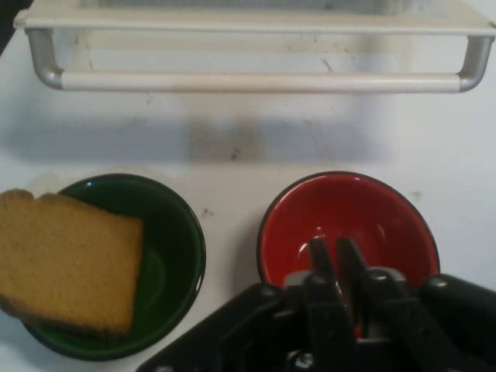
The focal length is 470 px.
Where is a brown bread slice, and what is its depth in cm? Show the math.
Location: (71, 253)
Opposite edges: (56, 324), (74, 199)
Span in the image = sqrt((74 - 56)**2 + (324 - 199)**2) = 126 px
Real span ~ 10.5 cm
Depth = focal length * real span / span in the image = 470 * 10.5 / 126 = 39.2 cm
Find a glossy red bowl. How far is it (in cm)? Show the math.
Location: (331, 205)
Opposite edges: (260, 229), (428, 229)
Span in the image = 428 - 260 = 168 px
Real span ~ 14.9 cm
Depth = focal length * real span / span in the image = 470 * 14.9 / 168 = 41.7 cm
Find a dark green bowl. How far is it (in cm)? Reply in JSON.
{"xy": [173, 261], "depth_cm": 42.3}
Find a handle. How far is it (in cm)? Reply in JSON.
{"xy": [57, 77], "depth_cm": 37.8}
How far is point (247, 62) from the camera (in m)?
0.552
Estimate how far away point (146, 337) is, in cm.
35.2
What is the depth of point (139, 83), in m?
0.385
